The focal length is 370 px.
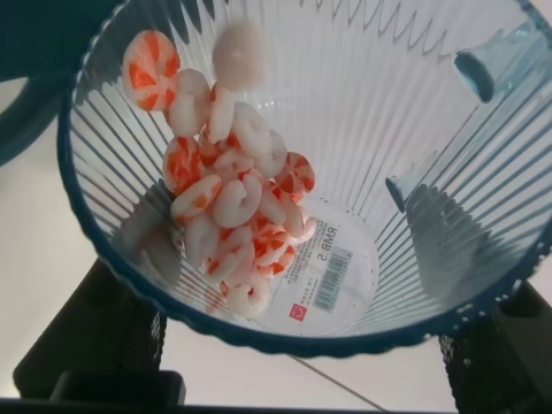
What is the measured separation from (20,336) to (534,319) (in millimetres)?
419

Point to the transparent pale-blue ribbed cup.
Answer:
(439,197)

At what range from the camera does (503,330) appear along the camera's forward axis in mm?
76

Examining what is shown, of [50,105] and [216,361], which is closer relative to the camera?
[50,105]

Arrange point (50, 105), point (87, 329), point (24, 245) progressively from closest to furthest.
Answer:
point (87, 329) → point (50, 105) → point (24, 245)

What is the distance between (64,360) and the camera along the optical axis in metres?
0.067

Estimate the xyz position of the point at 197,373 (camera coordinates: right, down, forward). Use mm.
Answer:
(-115, 242, 535)

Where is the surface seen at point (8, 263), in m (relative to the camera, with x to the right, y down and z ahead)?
(-0.199, 0.042, 0.268)

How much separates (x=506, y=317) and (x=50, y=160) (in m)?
0.271

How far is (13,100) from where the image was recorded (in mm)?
89

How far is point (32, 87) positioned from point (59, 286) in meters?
0.342

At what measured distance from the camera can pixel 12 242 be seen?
259mm

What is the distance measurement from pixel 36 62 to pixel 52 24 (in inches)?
0.51

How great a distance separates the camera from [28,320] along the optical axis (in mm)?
347

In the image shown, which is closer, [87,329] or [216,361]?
[87,329]

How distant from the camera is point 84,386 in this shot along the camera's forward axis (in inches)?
2.42

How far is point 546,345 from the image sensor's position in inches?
2.87

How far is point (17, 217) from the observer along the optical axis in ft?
0.825
